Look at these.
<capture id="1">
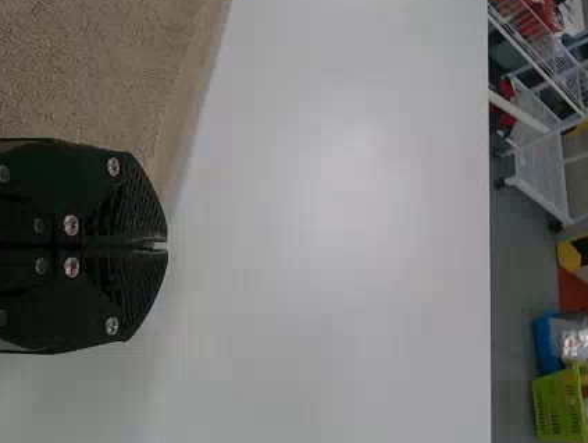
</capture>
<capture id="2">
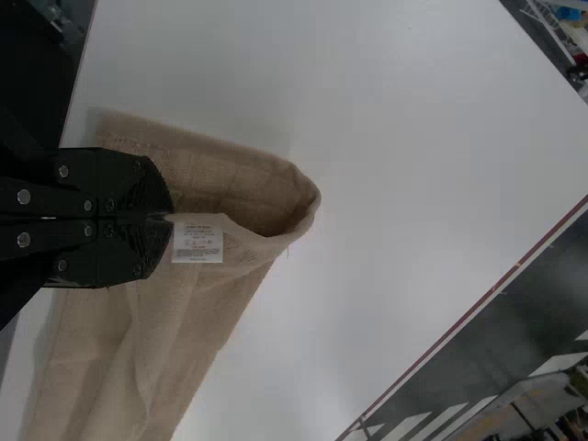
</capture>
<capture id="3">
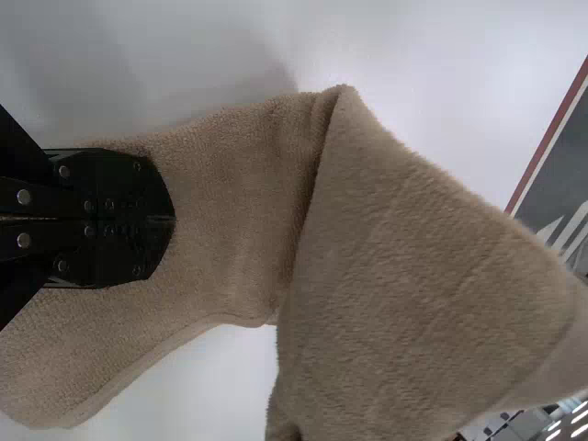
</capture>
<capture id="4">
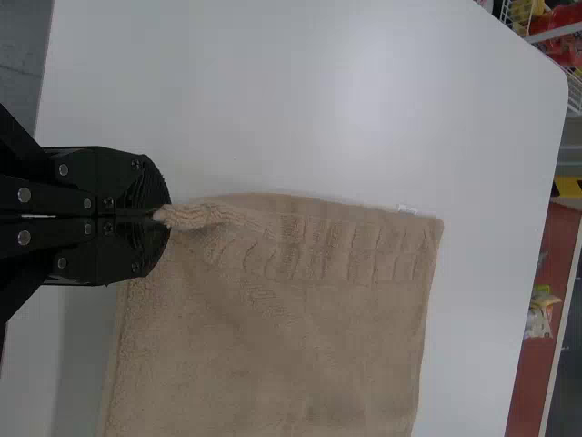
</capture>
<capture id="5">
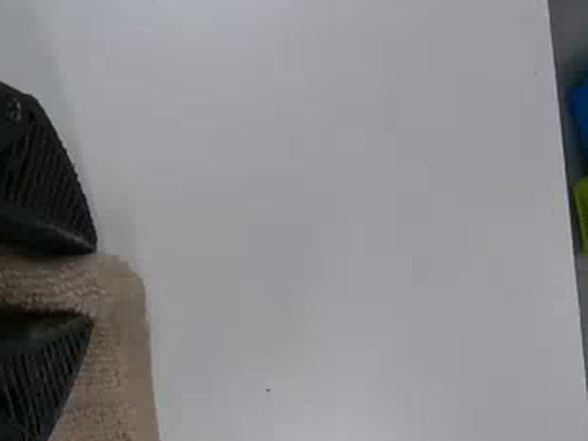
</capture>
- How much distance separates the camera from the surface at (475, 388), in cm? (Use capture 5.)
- Approximately 31.5 cm.
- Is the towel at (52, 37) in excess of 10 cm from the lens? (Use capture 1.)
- Yes.
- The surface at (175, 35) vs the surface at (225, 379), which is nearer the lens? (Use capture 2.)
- The surface at (175, 35) is closer to the camera.
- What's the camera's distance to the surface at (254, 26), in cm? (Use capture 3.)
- I'd estimate 17.6 cm.
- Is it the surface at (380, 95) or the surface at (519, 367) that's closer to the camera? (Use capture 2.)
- It's the surface at (380, 95).
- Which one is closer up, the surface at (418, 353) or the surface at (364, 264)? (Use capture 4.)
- The surface at (364, 264), I think.
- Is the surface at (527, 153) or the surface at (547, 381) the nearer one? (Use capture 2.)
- It's the surface at (527, 153).
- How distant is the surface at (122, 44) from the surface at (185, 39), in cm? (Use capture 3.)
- Around 2.7 cm.
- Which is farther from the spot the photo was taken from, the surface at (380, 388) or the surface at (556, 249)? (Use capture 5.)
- Farther: the surface at (556, 249)
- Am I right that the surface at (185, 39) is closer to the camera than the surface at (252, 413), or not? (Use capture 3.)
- Yes.
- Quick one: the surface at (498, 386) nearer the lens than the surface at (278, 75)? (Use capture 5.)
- No.
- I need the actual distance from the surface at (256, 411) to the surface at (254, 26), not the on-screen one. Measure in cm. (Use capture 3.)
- Approximately 43.6 cm.
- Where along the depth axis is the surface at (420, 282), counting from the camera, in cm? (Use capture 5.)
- Its depth is about 29.2 cm.
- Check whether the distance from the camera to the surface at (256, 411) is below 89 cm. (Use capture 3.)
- Yes.
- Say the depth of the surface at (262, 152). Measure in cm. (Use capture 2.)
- Looks like 26.0 cm.
